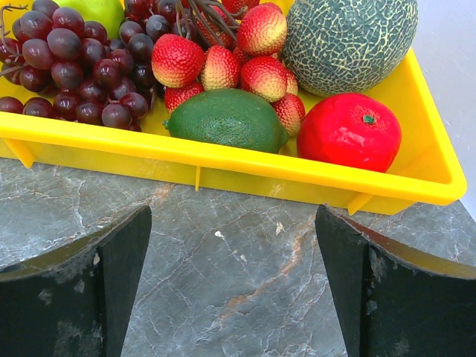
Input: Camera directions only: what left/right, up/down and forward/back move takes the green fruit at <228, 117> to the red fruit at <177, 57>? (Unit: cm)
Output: left by 3.8 centimeters, up by 4.6 centimeters, forward by 1.1 centimeters
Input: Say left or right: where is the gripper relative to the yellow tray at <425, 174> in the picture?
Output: left
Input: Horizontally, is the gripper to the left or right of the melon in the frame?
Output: left
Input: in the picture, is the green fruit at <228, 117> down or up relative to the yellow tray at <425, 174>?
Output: up
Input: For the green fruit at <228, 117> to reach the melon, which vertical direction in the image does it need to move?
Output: up
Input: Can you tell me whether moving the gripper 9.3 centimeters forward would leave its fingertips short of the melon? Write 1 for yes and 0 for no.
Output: 1
